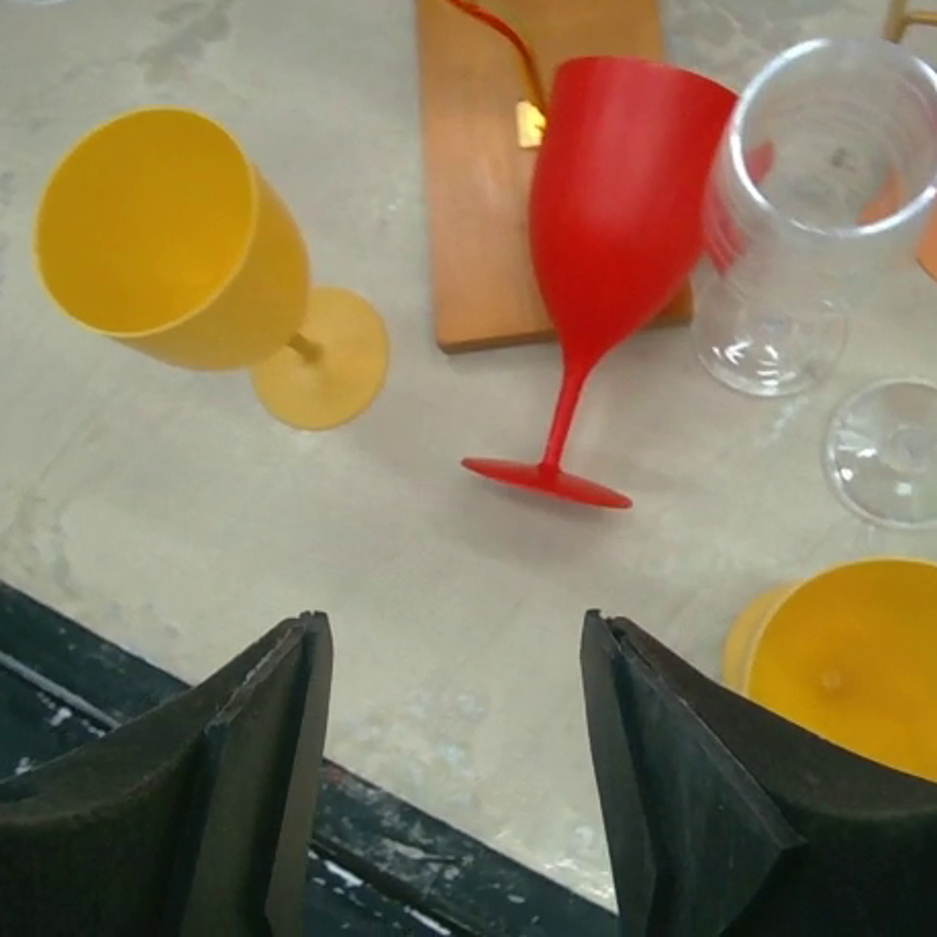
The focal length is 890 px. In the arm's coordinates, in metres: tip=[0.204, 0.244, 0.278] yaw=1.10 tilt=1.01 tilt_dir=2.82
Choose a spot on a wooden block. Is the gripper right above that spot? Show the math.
Wooden block: at (582, 3)
Spot straight below the gripper: (595, 620)
Error right in the picture ≈ 0.003 m
Error up in the picture ≈ 0.298 m
Picture right, in the arm's axes = (cos(yaw), sin(yaw)) = (cos(1.10), sin(1.10)) = (0.454, 0.891)
Picture up, in the arm's axes = (-sin(yaw), cos(yaw)) = (-0.891, 0.454)
Move = error right × picture right + error up × picture up = 0.003 × (0.454, 0.891) + 0.298 × (-0.891, 0.454) = (-0.264, 0.138) m
Goal = tip + move = (0.204, 0.244) + (-0.264, 0.138) = (-0.060, 0.382) m
Distance to move = √((-0.264)² + 0.138²) = 0.298 m
Lined up (within 0.02 m)? 0.298 ≥ 0.02, so no
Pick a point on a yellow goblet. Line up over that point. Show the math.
Yellow goblet: at (168, 241)
Spot straight below the gripper: (595, 620)
Error right in the picture ≈ -0.155 m
Error up in the picture ≈ 0.148 m
Picture right, in the arm's axes = (cos(yaw), sin(yaw)) = (cos(1.10), sin(1.10)) = (0.454, 0.891)
Picture up, in the arm's axes = (-sin(yaw), cos(yaw)) = (-0.891, 0.454)
Move = error right × picture right + error up × picture up = -0.155 × (0.454, 0.891) + 0.148 × (-0.891, 0.454) = (-0.202, -0.071) m
Goal = tip + move = (0.204, 0.244) + (-0.202, -0.071) = (0.002, 0.173) m
Distance to move = √((-0.202)² + (-0.071)²) = 0.214 m
Lined up already (within 0.02 m)? 0.214 ≥ 0.02, so no
